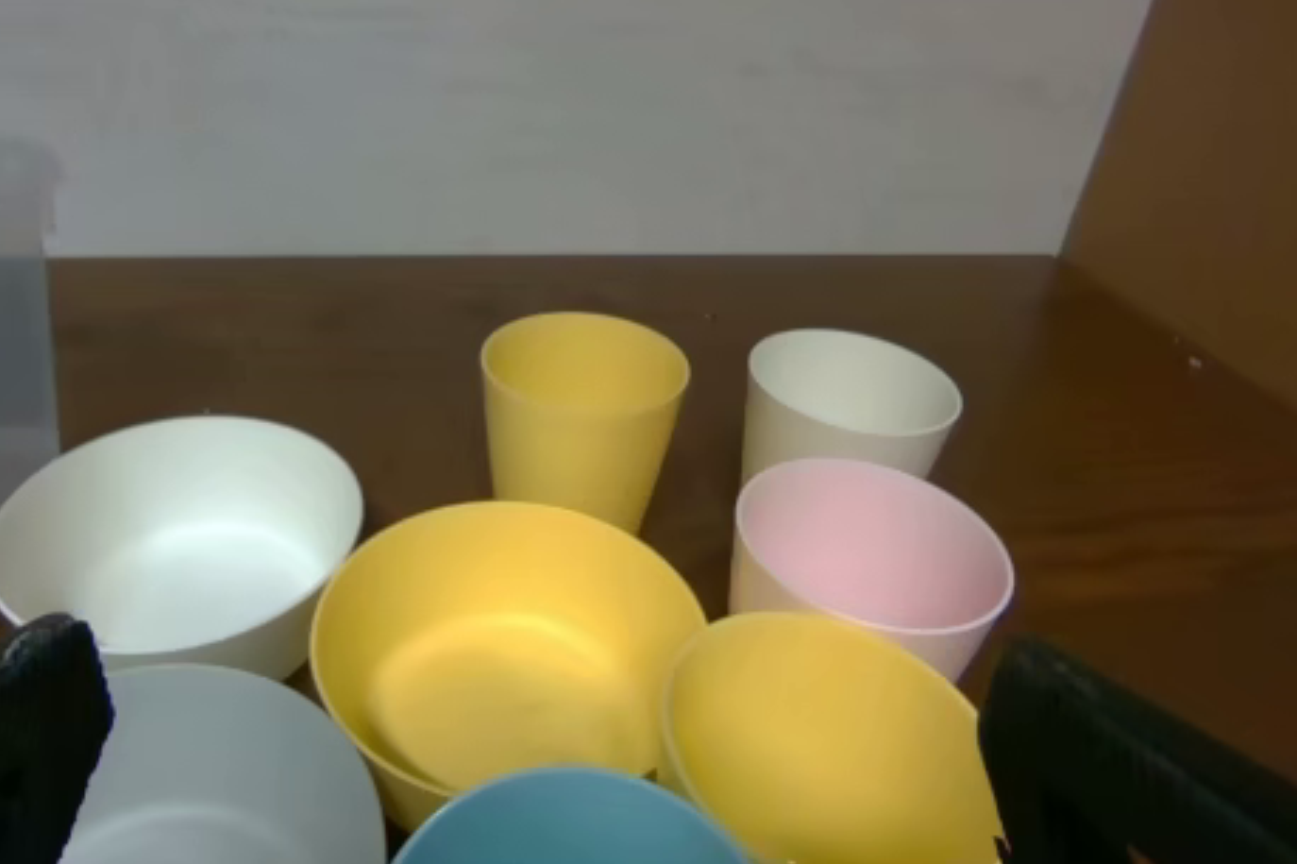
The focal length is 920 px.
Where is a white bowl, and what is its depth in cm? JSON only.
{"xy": [176, 536], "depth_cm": 35.6}
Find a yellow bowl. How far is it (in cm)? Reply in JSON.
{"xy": [502, 624], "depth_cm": 33.3}
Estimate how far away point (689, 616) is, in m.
0.285
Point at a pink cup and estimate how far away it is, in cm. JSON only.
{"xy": [867, 550], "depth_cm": 30.6}
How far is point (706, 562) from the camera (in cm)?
37.8
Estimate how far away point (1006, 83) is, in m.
0.637
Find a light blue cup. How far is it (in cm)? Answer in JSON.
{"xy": [559, 822], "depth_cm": 19.3}
